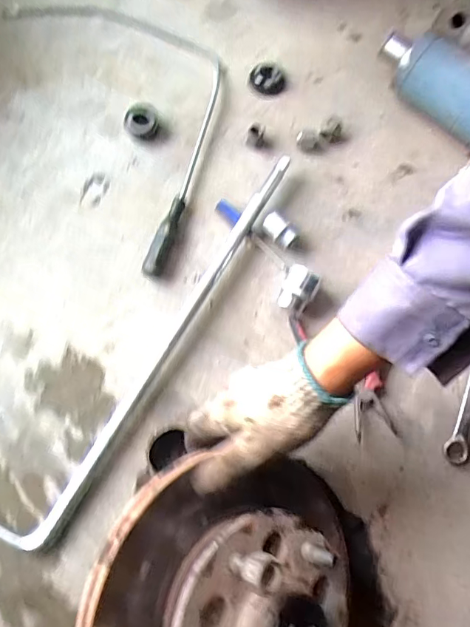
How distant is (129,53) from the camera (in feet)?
2.018

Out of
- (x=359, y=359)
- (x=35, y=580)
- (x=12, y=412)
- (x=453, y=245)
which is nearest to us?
(x=453, y=245)

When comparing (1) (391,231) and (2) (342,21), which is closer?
(1) (391,231)

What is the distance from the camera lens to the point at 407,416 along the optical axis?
1.612ft

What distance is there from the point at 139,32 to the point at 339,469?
1.993 ft

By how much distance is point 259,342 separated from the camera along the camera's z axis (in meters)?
0.510

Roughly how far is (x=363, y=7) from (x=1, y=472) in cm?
72.4

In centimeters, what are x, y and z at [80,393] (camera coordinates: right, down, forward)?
(-16.8, 8.7, 50.0)

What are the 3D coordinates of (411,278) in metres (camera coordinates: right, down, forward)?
(0.116, -0.023, 0.302)

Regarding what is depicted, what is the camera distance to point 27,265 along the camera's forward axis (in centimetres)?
53.8

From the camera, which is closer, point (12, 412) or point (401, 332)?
point (401, 332)

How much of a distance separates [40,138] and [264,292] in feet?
1.150

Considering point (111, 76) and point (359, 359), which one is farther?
point (111, 76)

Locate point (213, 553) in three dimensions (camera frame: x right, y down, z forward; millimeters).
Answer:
(-15, 170, 325)

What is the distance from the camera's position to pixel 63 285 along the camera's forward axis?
1.749 ft

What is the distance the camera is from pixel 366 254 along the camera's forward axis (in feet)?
1.768

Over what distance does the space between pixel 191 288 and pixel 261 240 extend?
0.325ft

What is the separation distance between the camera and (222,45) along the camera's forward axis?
23.95 inches

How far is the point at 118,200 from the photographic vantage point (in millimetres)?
558

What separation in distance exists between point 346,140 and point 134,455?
0.450 meters

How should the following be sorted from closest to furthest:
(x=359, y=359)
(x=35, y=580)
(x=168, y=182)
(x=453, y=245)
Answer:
(x=453, y=245) < (x=359, y=359) < (x=35, y=580) < (x=168, y=182)

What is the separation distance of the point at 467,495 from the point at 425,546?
6.9cm

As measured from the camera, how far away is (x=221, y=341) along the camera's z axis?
1.691 ft
